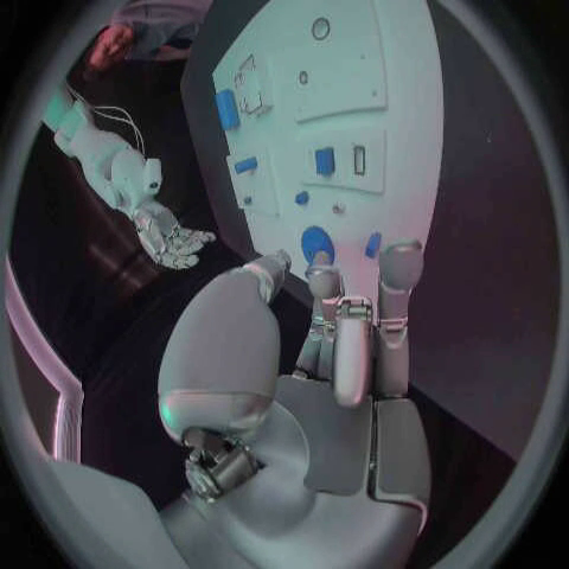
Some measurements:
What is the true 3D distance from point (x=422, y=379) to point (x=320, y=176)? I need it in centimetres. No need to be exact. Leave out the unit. 31
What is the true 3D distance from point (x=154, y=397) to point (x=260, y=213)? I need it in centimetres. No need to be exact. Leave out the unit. 72
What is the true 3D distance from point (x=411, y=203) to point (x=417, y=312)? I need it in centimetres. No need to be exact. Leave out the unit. 11
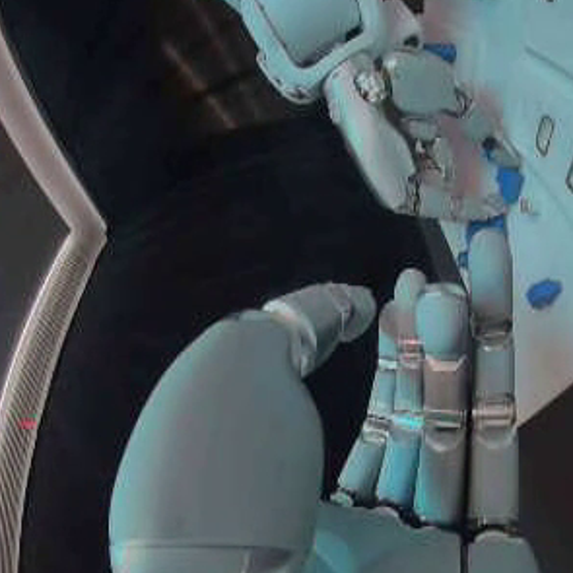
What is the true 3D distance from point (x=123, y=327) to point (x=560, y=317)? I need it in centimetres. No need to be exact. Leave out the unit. 106
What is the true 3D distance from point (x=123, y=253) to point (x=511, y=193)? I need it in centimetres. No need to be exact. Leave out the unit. 128
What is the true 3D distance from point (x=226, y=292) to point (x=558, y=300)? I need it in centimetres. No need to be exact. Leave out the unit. 75
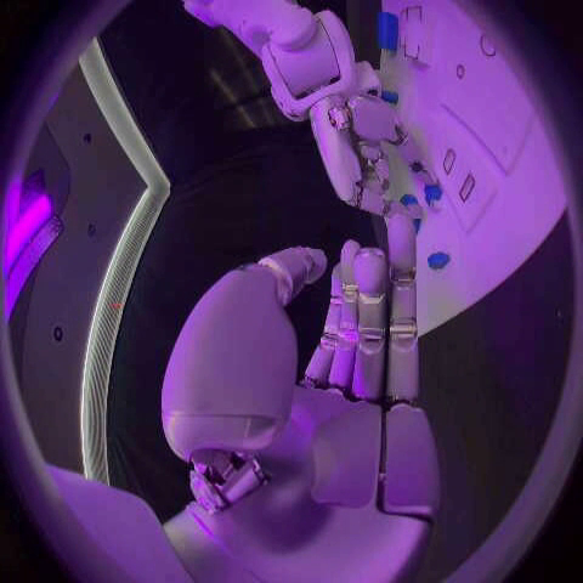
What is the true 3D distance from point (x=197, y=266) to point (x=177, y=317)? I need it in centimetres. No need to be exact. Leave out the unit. 21
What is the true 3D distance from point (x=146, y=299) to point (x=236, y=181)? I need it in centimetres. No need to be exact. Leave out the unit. 75
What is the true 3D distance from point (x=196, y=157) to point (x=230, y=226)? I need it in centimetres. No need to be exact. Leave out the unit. 67
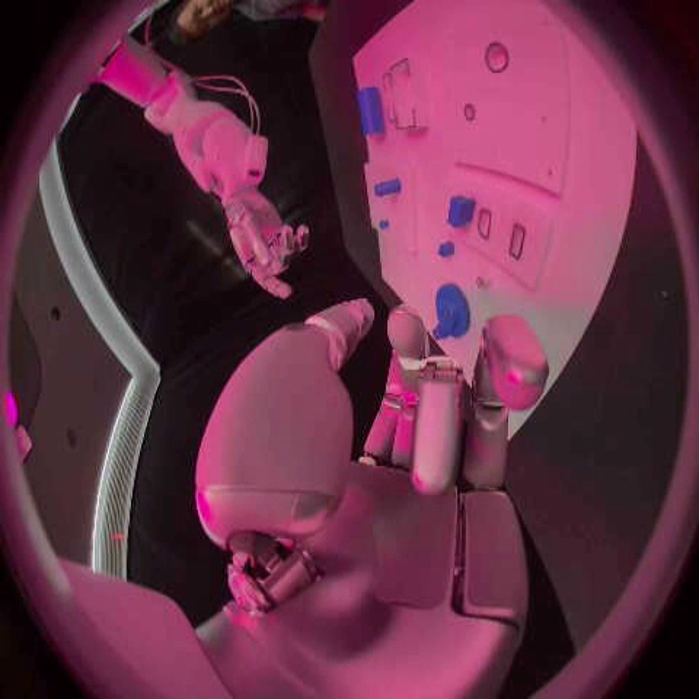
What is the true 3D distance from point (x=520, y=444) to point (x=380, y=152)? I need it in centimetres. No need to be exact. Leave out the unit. 40
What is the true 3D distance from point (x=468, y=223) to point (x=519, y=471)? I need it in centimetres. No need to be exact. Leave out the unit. 27
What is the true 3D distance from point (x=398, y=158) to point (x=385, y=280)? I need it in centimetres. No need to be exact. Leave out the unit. 24
